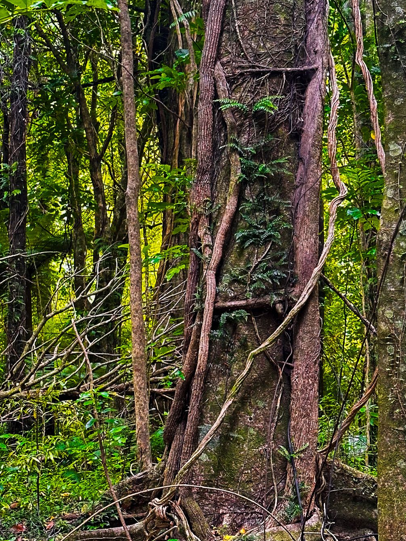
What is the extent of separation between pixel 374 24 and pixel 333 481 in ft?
9.74

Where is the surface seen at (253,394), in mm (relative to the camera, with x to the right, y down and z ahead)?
(346, 839, 4473)

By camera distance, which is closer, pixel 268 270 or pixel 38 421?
pixel 268 270

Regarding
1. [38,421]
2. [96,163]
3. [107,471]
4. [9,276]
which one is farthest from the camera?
[96,163]

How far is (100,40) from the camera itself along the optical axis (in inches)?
351

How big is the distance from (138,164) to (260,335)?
165cm

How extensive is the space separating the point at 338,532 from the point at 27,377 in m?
2.80

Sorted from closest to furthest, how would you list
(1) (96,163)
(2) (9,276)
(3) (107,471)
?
(3) (107,471) → (2) (9,276) → (1) (96,163)

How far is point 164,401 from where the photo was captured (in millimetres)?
6526

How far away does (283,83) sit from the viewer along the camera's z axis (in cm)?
477

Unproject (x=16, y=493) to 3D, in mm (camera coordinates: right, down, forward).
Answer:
(-1380, 1660, 5088)

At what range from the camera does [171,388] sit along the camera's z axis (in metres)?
5.62

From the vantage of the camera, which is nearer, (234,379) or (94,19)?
(234,379)

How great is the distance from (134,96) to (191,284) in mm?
1603

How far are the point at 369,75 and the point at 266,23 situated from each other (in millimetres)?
1344

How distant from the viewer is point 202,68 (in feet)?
16.0

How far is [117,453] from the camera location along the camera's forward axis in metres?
5.56

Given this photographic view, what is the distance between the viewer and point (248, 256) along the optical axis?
4.60 m

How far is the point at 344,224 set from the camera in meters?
6.68

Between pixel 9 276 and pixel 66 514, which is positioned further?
pixel 9 276

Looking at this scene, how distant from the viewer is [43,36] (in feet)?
26.3

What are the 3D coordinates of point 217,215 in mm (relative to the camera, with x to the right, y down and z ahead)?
(104, -397, 4707)

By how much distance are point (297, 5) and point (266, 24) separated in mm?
316
